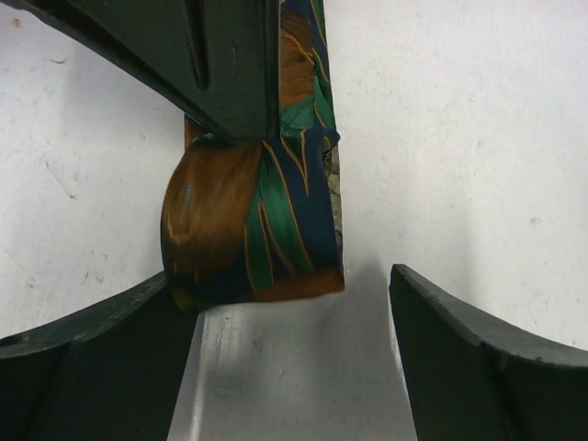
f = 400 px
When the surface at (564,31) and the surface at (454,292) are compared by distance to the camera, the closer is the surface at (454,292).
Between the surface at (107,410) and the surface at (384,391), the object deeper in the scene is the surface at (384,391).
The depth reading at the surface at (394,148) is 17.8cm.
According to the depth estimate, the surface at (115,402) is 8.6cm from the camera.
